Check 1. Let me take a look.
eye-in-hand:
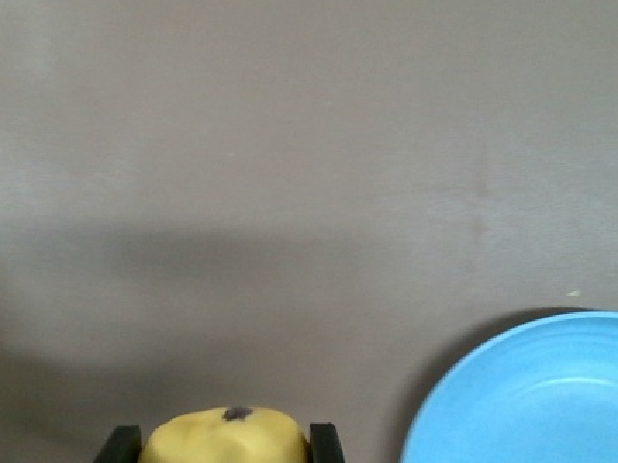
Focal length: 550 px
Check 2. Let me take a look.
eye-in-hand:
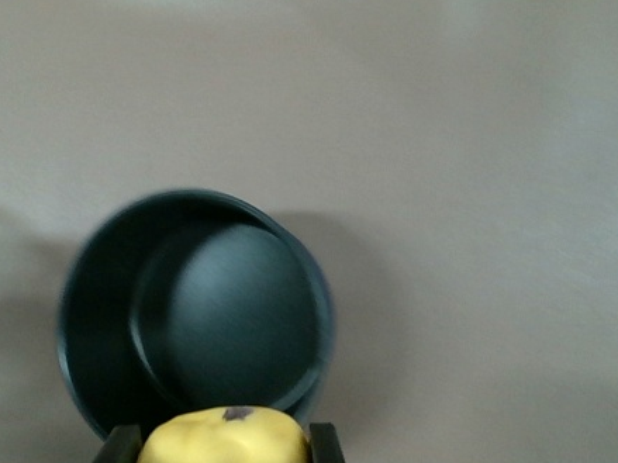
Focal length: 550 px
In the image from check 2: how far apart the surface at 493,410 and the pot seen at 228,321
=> 18.6cm or so.
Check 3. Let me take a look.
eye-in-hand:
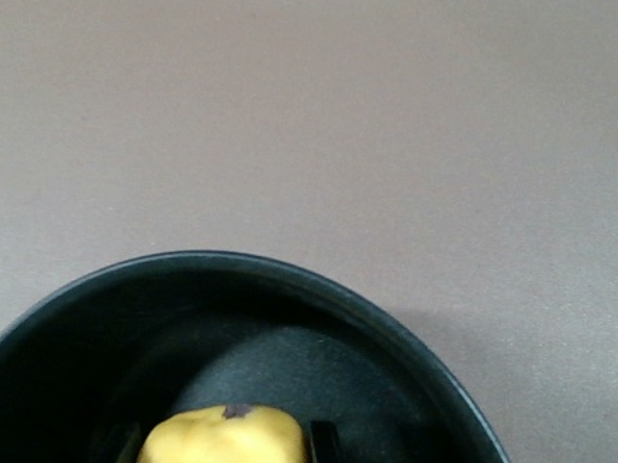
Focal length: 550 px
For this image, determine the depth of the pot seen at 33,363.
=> 16.1cm.
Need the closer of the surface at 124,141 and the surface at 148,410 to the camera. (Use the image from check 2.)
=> The surface at 148,410, by the look of it.
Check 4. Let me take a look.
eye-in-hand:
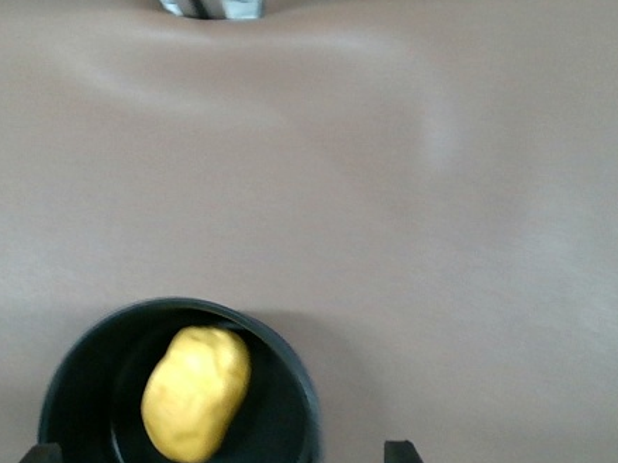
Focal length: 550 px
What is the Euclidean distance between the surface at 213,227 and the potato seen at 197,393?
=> Approximately 12.8cm.
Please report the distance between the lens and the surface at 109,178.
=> That's 41.7cm.
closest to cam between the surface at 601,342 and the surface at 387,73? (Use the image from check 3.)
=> The surface at 601,342 is the nearer one.
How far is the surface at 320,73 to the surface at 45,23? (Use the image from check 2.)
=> About 23.8cm apart.
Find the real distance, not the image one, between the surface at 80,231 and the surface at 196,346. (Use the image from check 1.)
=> Estimated: 10.4cm.
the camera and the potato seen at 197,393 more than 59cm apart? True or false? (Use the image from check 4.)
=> False
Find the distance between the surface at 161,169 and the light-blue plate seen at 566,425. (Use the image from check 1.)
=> 27.3cm or so.
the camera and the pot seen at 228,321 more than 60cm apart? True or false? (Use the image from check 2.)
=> False
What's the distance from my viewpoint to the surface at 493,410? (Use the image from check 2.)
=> Maybe 35.8cm.
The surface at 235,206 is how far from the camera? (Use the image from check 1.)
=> Somewhere near 32.7cm.
